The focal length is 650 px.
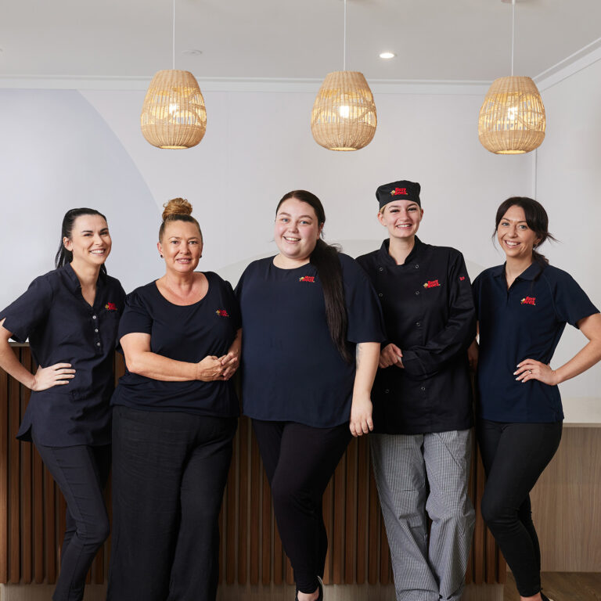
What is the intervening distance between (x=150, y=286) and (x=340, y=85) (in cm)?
151

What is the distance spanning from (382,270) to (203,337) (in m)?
0.68

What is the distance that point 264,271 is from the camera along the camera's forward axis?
2227mm

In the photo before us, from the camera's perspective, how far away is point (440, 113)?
19.1 ft

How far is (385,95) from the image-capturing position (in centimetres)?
578

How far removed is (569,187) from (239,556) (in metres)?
3.95

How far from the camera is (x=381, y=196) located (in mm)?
2354

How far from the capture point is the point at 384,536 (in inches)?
101

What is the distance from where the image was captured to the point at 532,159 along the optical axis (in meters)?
5.78

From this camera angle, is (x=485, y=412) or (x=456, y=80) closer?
(x=485, y=412)

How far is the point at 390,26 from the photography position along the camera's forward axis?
14.2ft

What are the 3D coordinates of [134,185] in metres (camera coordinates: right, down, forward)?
(-1.46, -1.01, 5.69)

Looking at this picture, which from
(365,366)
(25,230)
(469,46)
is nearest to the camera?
(365,366)

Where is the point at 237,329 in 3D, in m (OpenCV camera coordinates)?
(-0.22, 0.10, 2.25)

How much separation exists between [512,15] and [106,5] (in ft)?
8.35

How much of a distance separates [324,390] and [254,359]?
26cm

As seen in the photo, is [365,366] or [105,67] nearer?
[365,366]

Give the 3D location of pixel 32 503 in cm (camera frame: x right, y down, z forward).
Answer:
(-105, 79, 253)

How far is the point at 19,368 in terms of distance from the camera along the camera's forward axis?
2.27m

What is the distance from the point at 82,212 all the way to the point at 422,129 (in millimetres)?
4119

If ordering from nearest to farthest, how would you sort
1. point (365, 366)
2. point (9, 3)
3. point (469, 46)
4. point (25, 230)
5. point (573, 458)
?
point (365, 366) < point (573, 458) < point (9, 3) < point (469, 46) < point (25, 230)

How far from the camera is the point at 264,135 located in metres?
5.75
